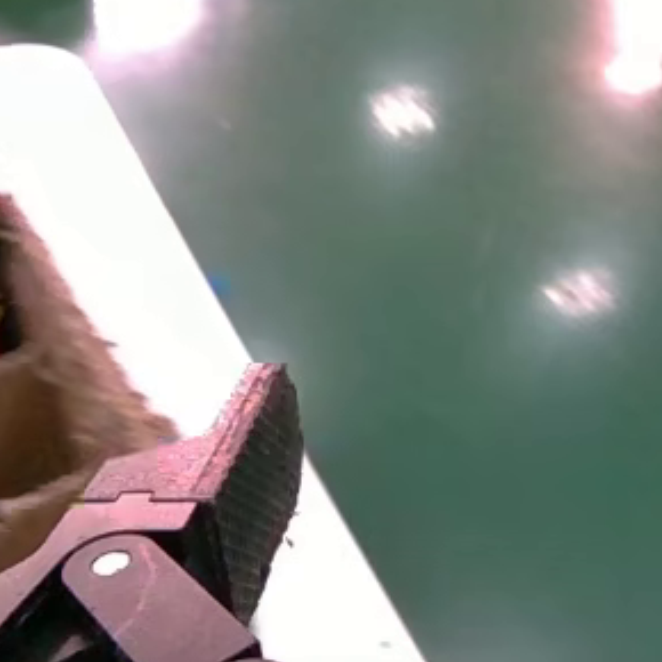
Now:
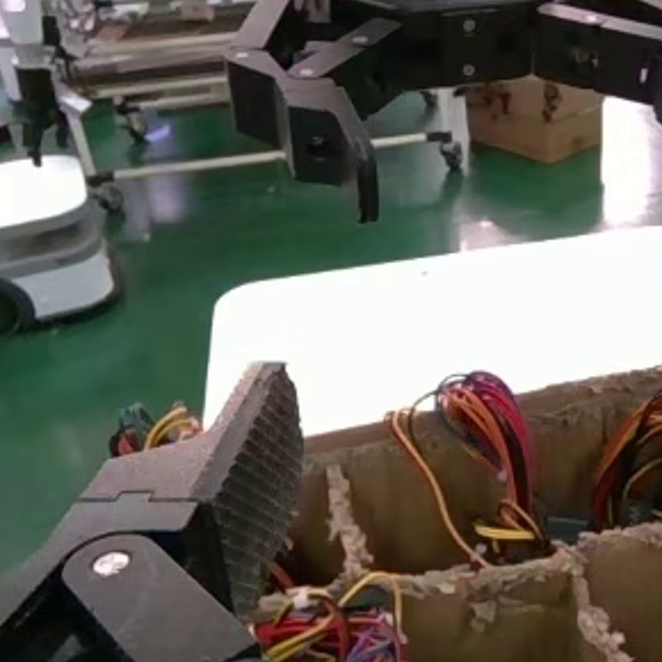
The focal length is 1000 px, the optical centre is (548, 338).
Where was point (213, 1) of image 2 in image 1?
out of view
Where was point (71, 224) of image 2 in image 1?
out of view
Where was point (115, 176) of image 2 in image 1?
out of view
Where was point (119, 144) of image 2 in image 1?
out of view
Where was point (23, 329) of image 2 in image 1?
out of view
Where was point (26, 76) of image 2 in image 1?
out of view
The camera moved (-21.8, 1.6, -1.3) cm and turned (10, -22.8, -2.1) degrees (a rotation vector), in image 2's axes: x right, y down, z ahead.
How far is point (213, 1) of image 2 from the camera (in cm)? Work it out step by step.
In image 1: out of view, so can't triangulate
Depth ~ 343.4 cm
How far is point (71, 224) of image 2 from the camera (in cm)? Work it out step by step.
In image 1: out of view, so can't triangulate
Depth ~ 231.6 cm
